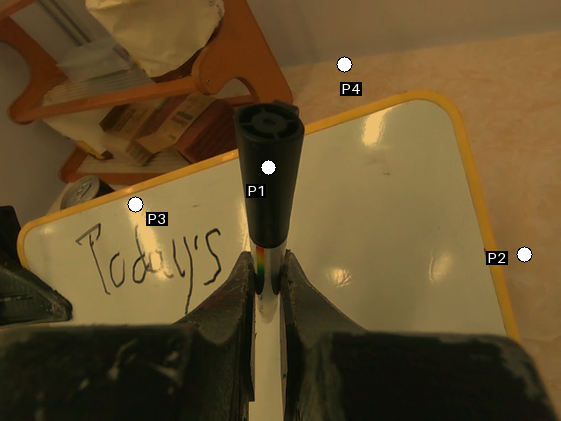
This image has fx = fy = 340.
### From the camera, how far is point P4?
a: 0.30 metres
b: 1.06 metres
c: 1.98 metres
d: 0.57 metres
d

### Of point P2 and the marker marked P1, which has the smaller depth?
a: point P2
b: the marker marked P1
b

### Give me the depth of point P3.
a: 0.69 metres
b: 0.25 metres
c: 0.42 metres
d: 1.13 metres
b

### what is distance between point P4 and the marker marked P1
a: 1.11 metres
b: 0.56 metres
b

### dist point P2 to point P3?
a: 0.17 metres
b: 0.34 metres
b

